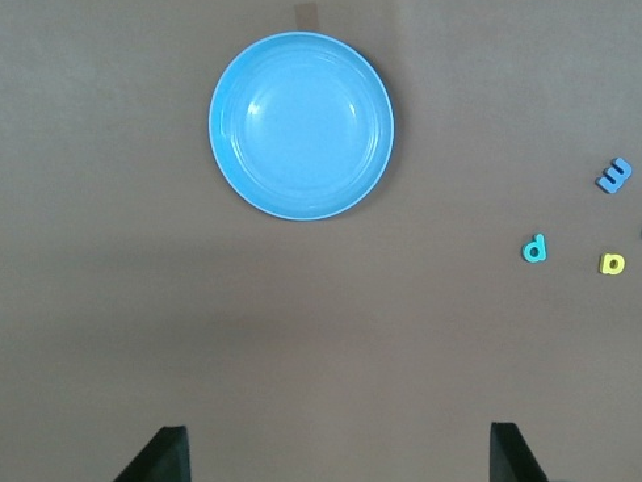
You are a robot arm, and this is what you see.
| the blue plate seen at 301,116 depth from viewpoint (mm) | 557 |
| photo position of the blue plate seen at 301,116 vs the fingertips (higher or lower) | higher |
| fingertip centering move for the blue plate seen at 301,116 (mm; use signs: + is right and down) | (-70, -163) |
